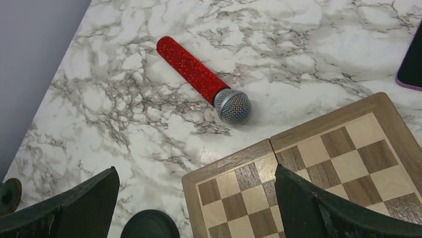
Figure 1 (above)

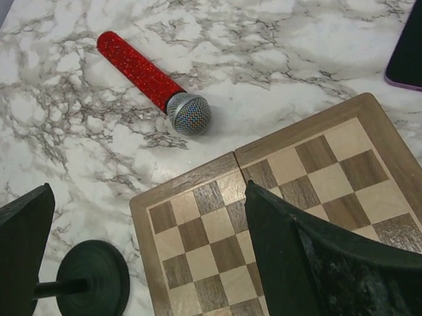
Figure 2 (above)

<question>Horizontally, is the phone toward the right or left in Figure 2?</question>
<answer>Right</answer>
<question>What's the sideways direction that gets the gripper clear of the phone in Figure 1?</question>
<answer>Left</answer>
